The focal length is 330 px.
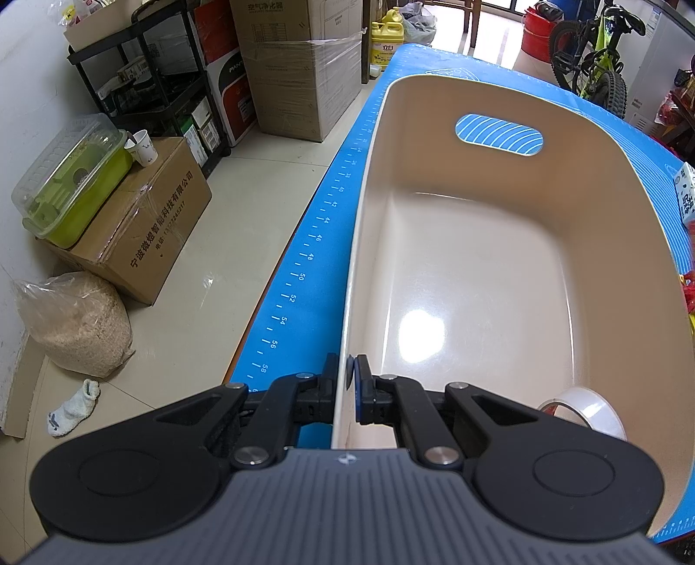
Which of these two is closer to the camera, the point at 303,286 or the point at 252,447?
the point at 252,447

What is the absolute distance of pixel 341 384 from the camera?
0.11m

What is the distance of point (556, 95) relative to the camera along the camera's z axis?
40.9cm

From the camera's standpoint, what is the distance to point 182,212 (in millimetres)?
775

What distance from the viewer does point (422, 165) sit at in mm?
272

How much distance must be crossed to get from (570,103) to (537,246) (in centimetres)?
37.3

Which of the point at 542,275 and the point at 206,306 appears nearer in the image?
the point at 542,275

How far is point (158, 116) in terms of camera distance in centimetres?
65.5

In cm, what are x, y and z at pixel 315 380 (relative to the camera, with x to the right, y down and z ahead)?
(-1.2, 3.4, 11.2)

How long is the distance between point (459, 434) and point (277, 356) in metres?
0.17

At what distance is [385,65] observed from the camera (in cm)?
118.0

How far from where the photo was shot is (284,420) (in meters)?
0.07

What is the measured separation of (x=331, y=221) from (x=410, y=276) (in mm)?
84

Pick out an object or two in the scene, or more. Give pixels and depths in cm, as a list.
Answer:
- cream plastic bin [478, 270]: 26.1 cm
- blue mat [304, 261]: 26.5 cm

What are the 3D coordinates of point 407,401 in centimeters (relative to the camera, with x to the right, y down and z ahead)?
(1.7, 3.3, 8.8)

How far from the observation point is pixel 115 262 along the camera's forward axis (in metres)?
0.58

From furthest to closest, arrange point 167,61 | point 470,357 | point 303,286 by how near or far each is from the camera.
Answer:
point 167,61 → point 303,286 → point 470,357

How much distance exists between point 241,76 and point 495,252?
3.198 ft
